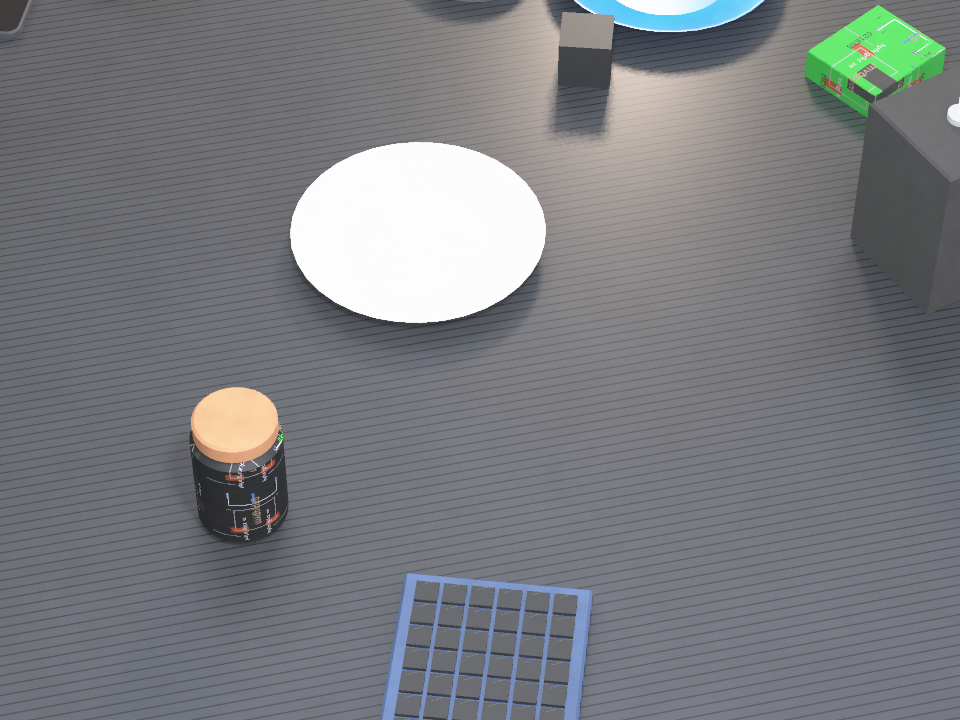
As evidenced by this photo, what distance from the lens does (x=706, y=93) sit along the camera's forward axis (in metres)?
2.219

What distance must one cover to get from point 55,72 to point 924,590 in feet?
2.785

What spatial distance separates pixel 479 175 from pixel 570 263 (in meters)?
0.110

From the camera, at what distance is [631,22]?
2.251 m

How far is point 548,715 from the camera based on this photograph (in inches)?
70.25

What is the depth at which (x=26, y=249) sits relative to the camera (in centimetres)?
209.9

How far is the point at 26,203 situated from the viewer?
2.133m

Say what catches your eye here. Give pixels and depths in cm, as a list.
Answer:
- cube (585, 50): 219.5 cm
- plate (418, 232): 210.6 cm

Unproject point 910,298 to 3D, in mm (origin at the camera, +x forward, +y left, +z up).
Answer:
(2060, -327, 47)

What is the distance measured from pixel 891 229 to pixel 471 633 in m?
0.475

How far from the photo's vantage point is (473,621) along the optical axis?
72.30 inches

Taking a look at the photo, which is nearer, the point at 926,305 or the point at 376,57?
the point at 926,305

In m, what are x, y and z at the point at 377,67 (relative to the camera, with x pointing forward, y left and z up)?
(2.241, 0.085, 0.242)

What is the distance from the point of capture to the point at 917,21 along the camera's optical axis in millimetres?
2280

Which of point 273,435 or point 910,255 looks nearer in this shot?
point 273,435

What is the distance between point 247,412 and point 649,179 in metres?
0.456

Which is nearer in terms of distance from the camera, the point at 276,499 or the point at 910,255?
the point at 276,499

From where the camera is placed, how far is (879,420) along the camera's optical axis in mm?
1980
